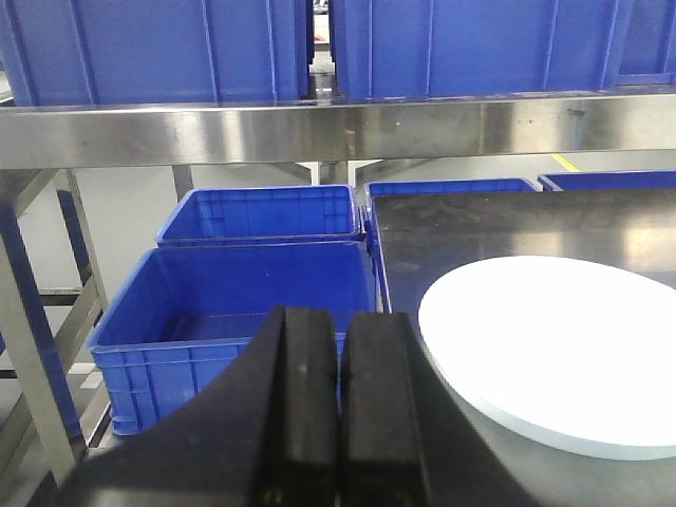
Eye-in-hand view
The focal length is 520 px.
Looking through the camera, point (171, 35) is about 53.7 centimetres away.
The distance from the camera to point (236, 137) is 54.7 centimetres.
The z-distance from the camera to point (307, 115) is 53.9 centimetres.
